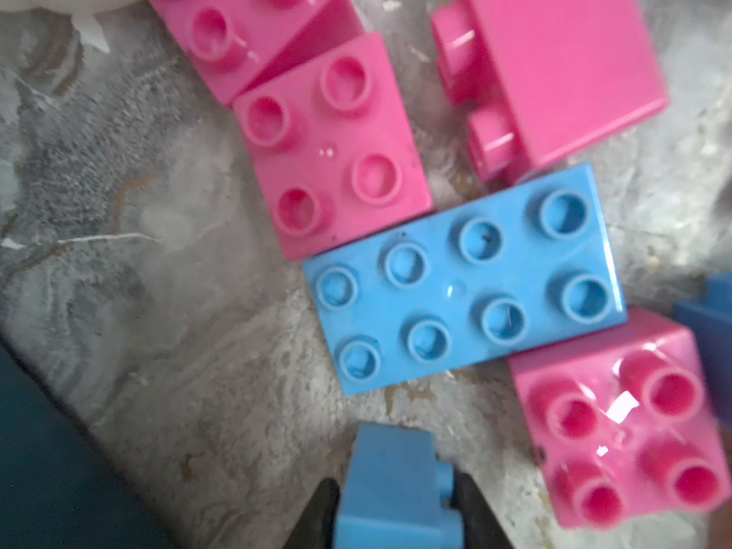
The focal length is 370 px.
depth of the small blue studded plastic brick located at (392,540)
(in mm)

It's about 66 millimetres away.

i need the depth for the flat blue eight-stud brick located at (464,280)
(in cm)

8.0 centimetres, roughly.

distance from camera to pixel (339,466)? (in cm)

About 10.2 centimetres.

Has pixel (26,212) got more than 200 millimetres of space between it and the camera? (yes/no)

No

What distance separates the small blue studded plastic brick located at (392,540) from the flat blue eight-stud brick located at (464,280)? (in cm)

The distance is about 4.9 centimetres.

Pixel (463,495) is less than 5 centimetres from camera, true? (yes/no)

No

